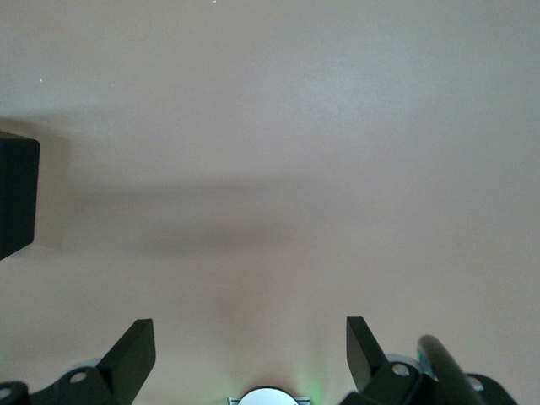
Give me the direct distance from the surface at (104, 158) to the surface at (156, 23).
27.6 centimeters.

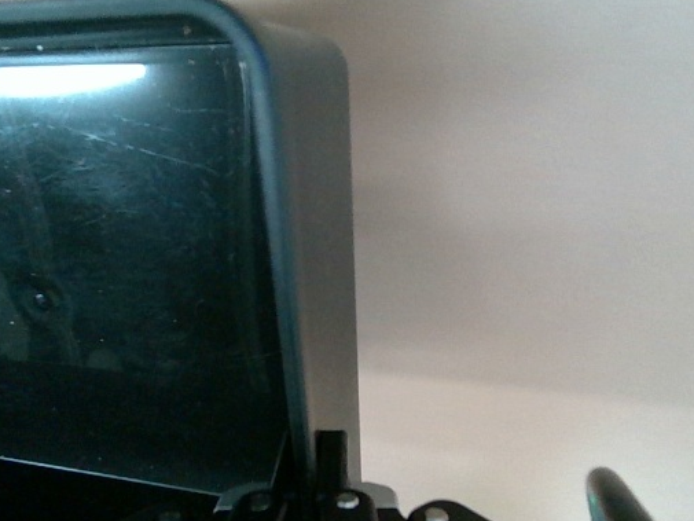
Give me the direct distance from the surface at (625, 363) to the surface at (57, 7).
38.2 centimeters.

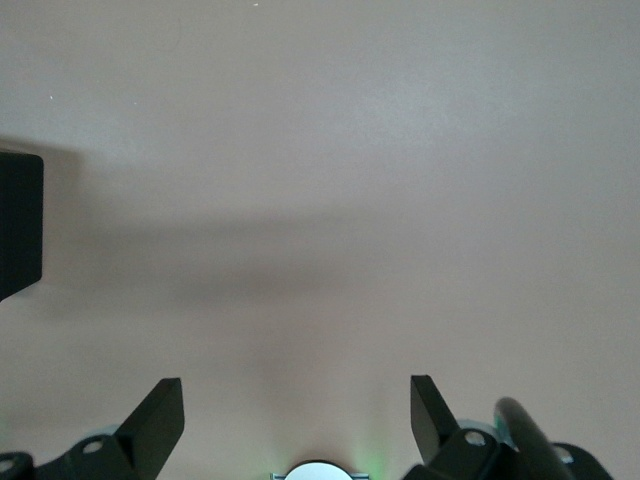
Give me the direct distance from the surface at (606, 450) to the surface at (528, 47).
69.6 centimeters.

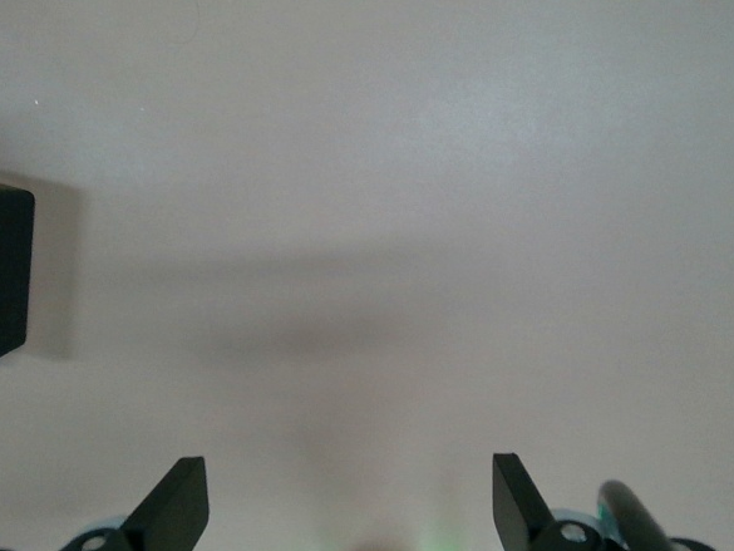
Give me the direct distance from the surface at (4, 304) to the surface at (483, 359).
64.6 centimeters.

